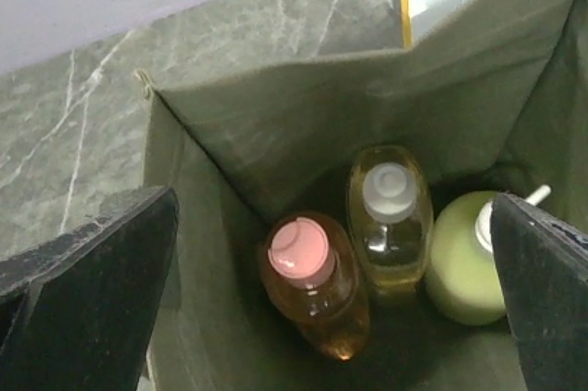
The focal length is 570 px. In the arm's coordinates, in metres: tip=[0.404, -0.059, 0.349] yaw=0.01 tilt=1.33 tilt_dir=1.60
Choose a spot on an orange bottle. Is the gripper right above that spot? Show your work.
Orange bottle: at (312, 278)
Going straight down, the gripper lands at: (378, 341)
Offset right in the image ≈ -0.027 m
Offset up in the image ≈ 0.010 m
Image right, in the arm's axes = (cos(yaw), sin(yaw)) = (cos(0.01), sin(0.01)) = (1.000, 0.010)
Image up, in the arm's axes = (-sin(yaw), cos(yaw)) = (-0.010, 1.000)
Move = offset right × image right + offset up × image up = -0.027 × (1.000, 0.010) + 0.010 × (-0.010, 1.000) = (-0.027, 0.010) m
Target = tip + move = (0.404, -0.059) + (-0.027, 0.010) = (0.377, -0.049) m
Distance to move = √((-0.027)² + 0.010²) = 0.029 m
Lined up (within 0.02 m)? 0.029 ≥ 0.02, so no
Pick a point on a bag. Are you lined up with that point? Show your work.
Bag: at (565, 80)
Going straight down, the gripper lands at: (378, 341)
Offset right in the image ≈ 0.107 m
Offset up in the image ≈ 0.107 m
Image right, in the arm's axes = (cos(yaw), sin(yaw)) = (cos(0.01), sin(0.01)) = (1.000, 0.010)
Image up, in the arm's axes = (-sin(yaw), cos(yaw)) = (-0.010, 1.000)
Move = offset right × image right + offset up × image up = 0.107 × (1.000, 0.010) + 0.107 × (-0.010, 1.000) = (0.106, 0.108) m
Target = tip + move = (0.404, -0.059) + (0.106, 0.108) = (0.510, 0.049) m
Distance to move = √(0.106² + 0.108²) = 0.151 m
Lined up (within 0.02 m)? 0.151 ≥ 0.02, so no
